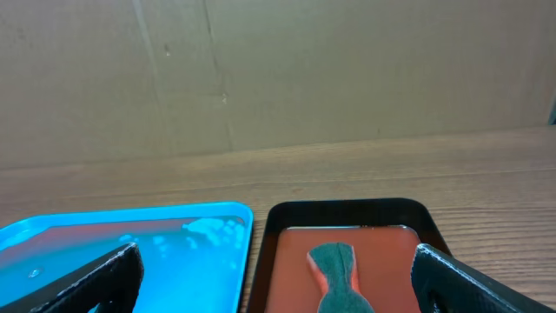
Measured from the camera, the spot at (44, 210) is 51.5 cm away.
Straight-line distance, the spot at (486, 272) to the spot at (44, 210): 68.3 cm.
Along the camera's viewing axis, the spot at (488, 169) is 45.6 cm out.
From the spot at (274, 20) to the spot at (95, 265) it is 55.4 cm.
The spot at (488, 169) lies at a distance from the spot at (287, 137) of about 37.5 cm.
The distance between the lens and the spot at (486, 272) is 28.6 cm.
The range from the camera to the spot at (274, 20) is 54.4 cm.
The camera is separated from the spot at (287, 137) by 64.1 cm.
